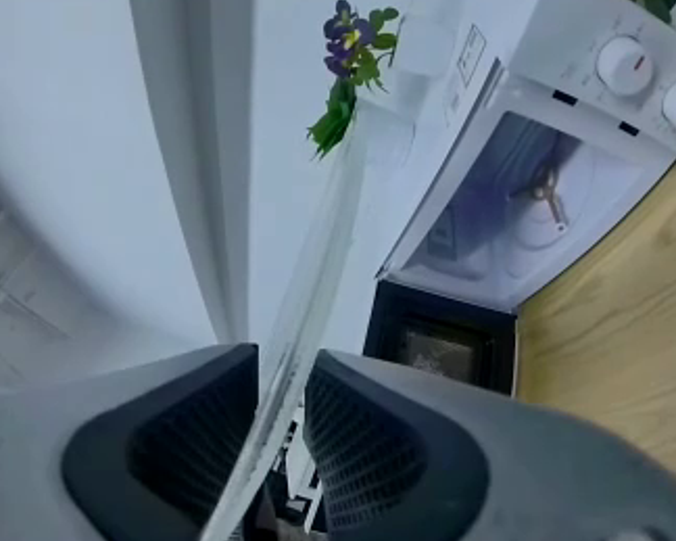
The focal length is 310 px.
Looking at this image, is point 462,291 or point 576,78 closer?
point 576,78

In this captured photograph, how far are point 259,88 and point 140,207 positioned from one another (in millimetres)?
538

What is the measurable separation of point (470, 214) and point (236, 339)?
198.1 centimetres

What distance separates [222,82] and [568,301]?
0.740 meters

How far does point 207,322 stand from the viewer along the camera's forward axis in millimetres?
1603

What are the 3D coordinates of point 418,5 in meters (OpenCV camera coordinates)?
(0.141, -0.399, 0.380)

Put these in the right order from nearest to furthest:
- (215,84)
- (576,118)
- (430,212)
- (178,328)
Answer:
(576,118) → (430,212) → (215,84) → (178,328)

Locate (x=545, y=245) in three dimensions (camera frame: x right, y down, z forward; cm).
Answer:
(29.4, -2.5, 41.8)

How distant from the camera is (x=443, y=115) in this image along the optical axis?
1.060 ft

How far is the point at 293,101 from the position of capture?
0.580 meters

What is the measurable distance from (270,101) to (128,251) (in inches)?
38.31

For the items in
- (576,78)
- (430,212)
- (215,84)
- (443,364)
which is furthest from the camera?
(215,84)

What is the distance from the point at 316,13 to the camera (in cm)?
42.0

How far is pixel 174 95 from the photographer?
536mm

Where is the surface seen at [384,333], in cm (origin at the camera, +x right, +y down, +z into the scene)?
(6.8, 9.0, 46.5)

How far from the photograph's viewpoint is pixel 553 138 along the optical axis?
1.327 feet

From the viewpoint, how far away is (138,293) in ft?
5.366

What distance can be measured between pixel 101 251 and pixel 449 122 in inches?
62.84

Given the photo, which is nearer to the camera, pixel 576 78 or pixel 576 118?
pixel 576 78

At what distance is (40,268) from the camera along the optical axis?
193.3 centimetres

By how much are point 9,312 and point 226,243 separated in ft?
8.153

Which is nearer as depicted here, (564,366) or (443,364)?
(564,366)

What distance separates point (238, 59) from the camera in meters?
0.515
